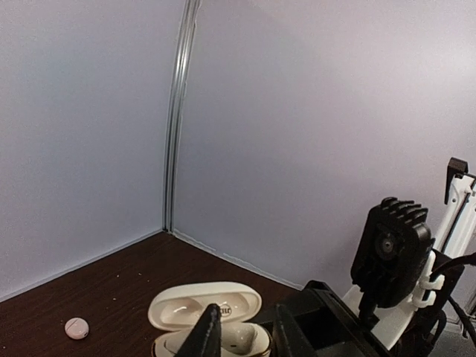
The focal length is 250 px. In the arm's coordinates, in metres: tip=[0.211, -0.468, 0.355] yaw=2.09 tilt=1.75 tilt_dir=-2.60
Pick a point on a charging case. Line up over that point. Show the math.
Charging case: at (175, 309)
Where the gripper would land: (241, 338)
Offset right in the picture ≈ -0.031 m
Offset up in the picture ≈ 0.008 m
Picture right, in the arm's axes = (cos(yaw), sin(yaw)) = (cos(2.09), sin(2.09)) = (-0.496, 0.868)
Picture up, in the arm's axes = (-sin(yaw), cos(yaw)) = (-0.868, -0.496)
Move = offset right × picture right + offset up × picture up = -0.031 × (-0.496, 0.868) + 0.008 × (-0.868, -0.496) = (0.008, -0.031) m
Goal = tip + move = (0.211, -0.468) + (0.008, -0.031) = (0.219, -0.499) m
Length of the move = √(0.008² + (-0.031)²) = 0.032 m
Lined up before the move (within 0.02 m)? 0.032 ≥ 0.02, so no
